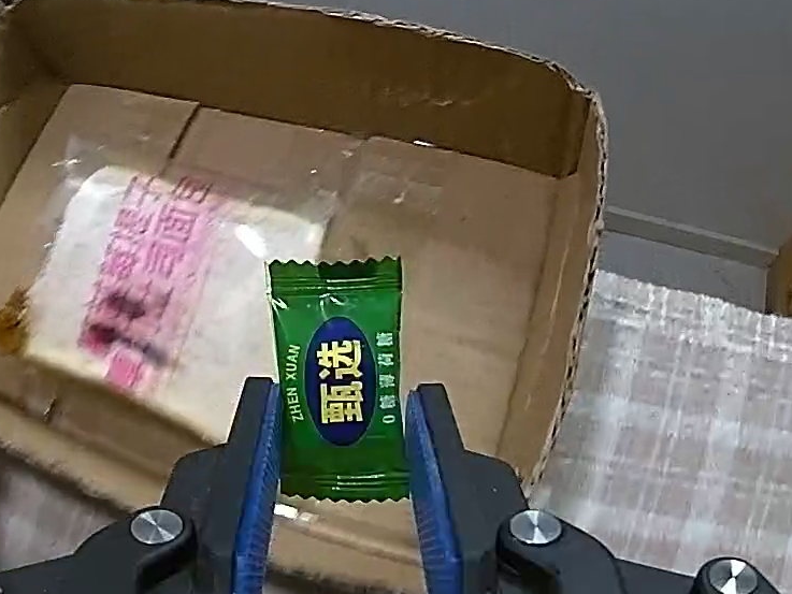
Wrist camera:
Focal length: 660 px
In this photo, which way must the box at (472, 153) travel vertically to reach the small green packet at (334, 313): up or down?
down
Relative to the box at (472, 153), which way is the small green packet in the photo: right or left?
left
depth check: moving the box at (472, 153) to the small green packet, does it go closer to the camera or farther from it?
closer
Is a finger opening of 4 cm wide enough for the small green packet? Reply YES or NO.
YES.
